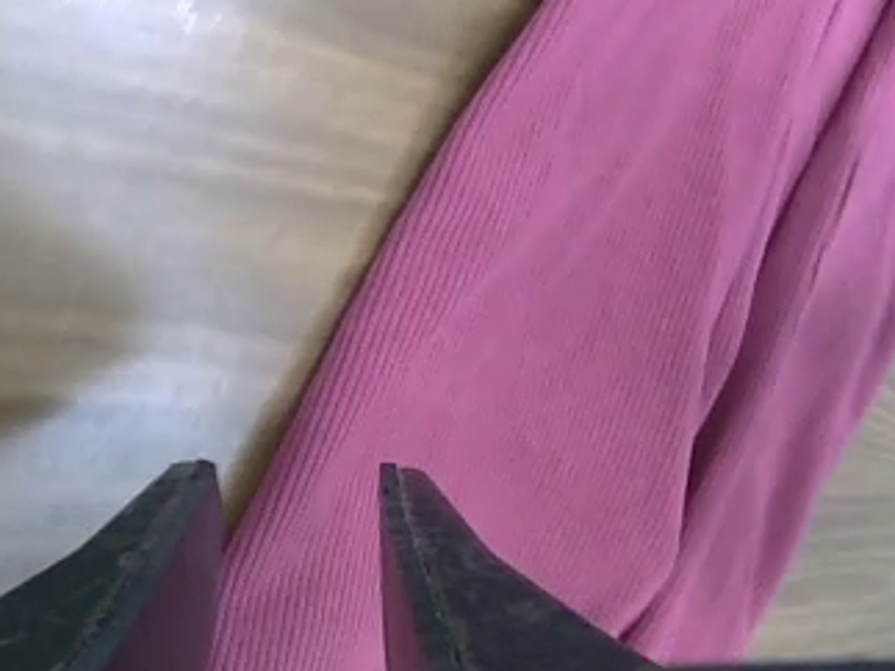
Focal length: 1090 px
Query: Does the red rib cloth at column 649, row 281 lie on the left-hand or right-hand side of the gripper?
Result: Right.
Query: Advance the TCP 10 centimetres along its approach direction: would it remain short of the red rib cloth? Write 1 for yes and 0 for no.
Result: 0
